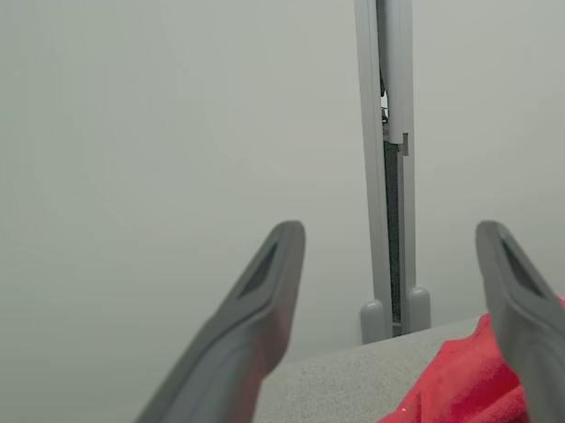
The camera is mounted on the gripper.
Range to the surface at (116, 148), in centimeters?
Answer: 59.9
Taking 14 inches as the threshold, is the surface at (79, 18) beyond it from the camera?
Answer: Yep.
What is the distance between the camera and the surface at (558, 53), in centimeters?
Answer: 61.0
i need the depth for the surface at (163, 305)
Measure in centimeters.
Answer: 66.1
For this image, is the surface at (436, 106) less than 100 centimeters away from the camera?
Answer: Yep.
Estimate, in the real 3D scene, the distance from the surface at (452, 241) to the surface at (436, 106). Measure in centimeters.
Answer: 21.8
